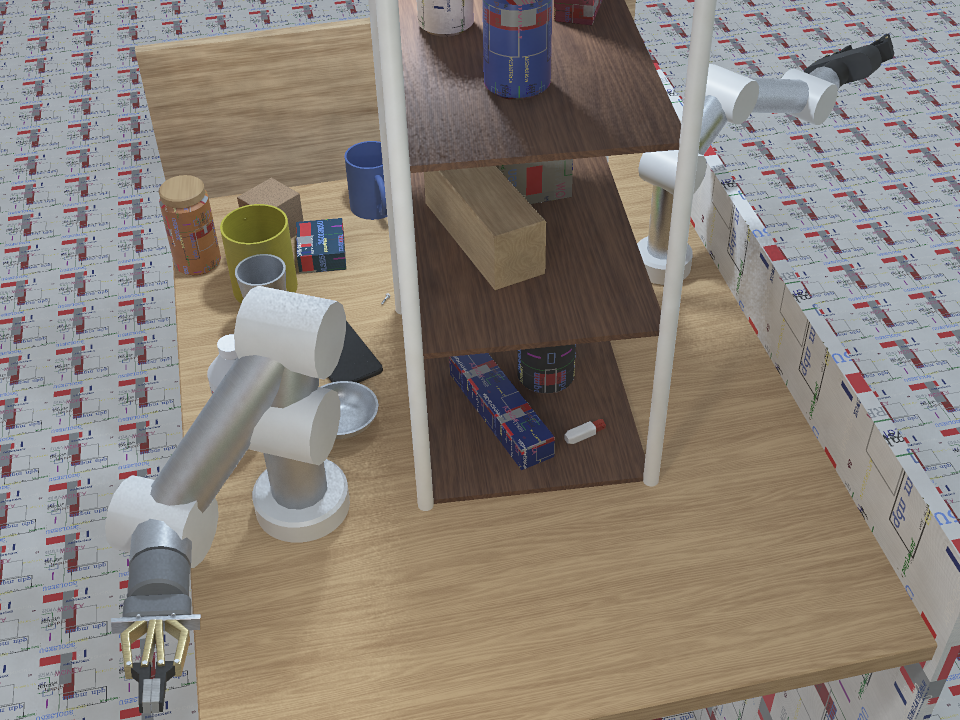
From the camera's point of view, which is nearer: the jar at (189, 225) or the block at (489, 222)? Use a full sentence.
Answer:
Between the jar at (189, 225) and the block at (489, 222), the one more in the foreground is the block.
For this image, is the mug at (366, 180) less than 10 feet away from the camera?
Answer:
yes
From where the camera stands, is point (166, 638) or the box at (320, 245) closer? Use a full sentence.
Answer:
Between point (166, 638) and the box at (320, 245), the one more in the foreground is the box at (320, 245).
